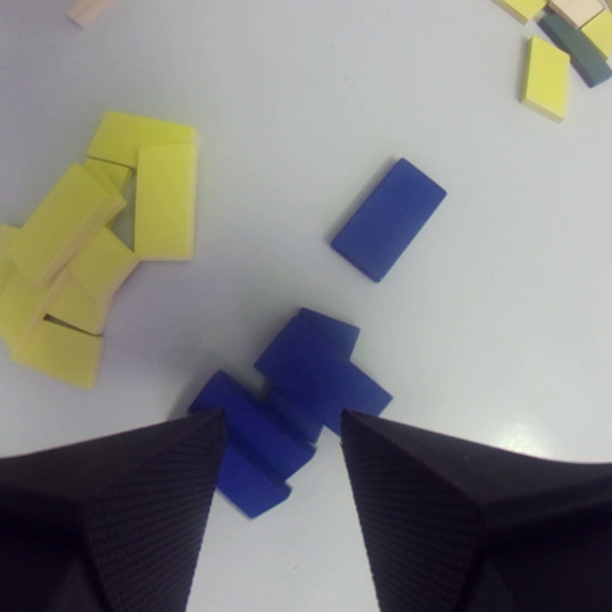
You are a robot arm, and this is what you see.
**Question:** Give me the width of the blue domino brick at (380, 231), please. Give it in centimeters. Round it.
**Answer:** 2

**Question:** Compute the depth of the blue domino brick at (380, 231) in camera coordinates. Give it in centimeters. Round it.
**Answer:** 14

